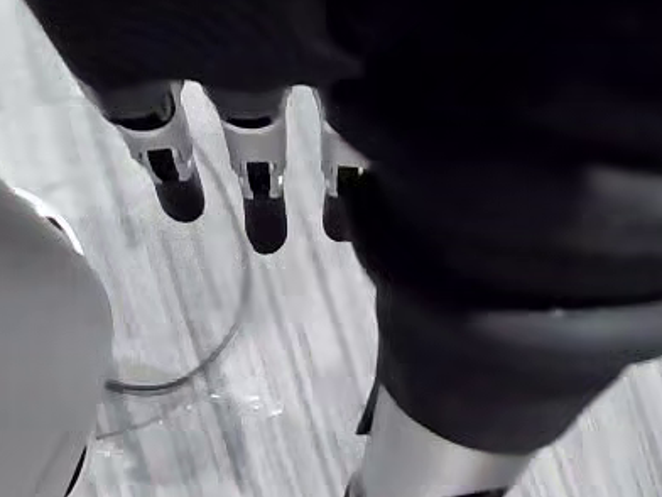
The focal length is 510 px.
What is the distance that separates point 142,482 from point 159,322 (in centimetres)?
19.2

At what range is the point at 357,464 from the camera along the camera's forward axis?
25.48 inches

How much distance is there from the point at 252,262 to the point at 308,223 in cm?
9.2

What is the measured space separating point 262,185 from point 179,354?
0.495 metres

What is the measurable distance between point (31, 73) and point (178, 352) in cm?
36.6

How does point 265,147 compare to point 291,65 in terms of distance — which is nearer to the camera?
point 291,65

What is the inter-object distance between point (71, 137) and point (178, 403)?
0.339m

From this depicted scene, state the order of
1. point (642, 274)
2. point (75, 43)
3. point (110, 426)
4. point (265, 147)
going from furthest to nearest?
point (110, 426)
point (265, 147)
point (75, 43)
point (642, 274)

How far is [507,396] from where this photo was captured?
0.217 feet

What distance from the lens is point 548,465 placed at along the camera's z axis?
0.722m

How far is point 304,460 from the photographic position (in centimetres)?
63.0

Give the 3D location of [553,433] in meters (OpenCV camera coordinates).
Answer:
(0.033, 0.028, 0.074)

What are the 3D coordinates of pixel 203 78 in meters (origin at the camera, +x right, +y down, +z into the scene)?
(-0.019, -0.025, 0.080)

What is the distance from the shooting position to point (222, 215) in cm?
66.0

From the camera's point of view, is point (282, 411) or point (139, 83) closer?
point (139, 83)

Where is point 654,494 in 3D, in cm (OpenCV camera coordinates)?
(50.6, 38.4, 76.0)

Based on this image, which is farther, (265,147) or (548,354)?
(265,147)

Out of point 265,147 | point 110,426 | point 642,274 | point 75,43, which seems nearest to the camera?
point 642,274

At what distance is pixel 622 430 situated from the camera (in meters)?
0.765

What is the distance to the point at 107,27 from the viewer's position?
74mm

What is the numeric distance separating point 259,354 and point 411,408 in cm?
58.5

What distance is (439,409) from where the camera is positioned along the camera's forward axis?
73 mm

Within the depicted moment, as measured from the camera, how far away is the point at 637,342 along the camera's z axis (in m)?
0.060
